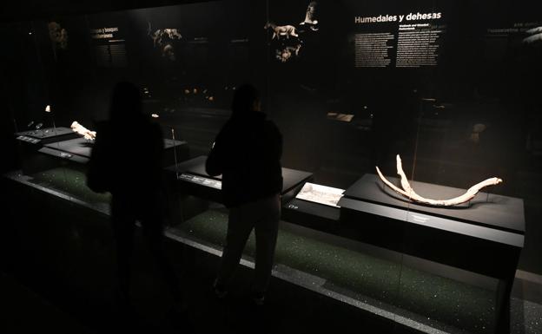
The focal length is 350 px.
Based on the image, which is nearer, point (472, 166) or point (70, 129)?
point (472, 166)

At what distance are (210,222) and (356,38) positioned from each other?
2.54 metres

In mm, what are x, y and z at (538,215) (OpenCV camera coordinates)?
(2248, 409, 2928)

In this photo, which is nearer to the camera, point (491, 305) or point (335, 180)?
point (491, 305)

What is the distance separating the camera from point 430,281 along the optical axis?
303 cm

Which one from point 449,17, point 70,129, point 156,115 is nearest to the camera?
point 449,17

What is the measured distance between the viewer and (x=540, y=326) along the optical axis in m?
2.54

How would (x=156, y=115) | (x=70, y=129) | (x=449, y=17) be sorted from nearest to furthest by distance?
(x=449, y=17) < (x=156, y=115) < (x=70, y=129)

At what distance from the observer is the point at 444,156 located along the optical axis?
308 cm

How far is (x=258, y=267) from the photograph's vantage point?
248 centimetres

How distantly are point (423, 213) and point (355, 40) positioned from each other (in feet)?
5.30

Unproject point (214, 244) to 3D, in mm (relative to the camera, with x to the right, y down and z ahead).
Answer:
(-588, 812, 3652)

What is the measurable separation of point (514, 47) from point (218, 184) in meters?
2.72

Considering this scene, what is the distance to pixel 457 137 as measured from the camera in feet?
9.75

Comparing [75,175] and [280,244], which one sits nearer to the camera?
[280,244]

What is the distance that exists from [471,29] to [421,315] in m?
2.21

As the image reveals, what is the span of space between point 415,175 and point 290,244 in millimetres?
1418

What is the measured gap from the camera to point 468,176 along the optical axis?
3047 mm

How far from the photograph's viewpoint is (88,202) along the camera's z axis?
429 centimetres

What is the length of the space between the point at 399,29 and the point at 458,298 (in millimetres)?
2245

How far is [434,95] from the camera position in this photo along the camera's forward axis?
9.64ft

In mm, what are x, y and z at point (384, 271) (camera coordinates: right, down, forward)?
(1041, 958, 3195)

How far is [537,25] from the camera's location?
8.04ft
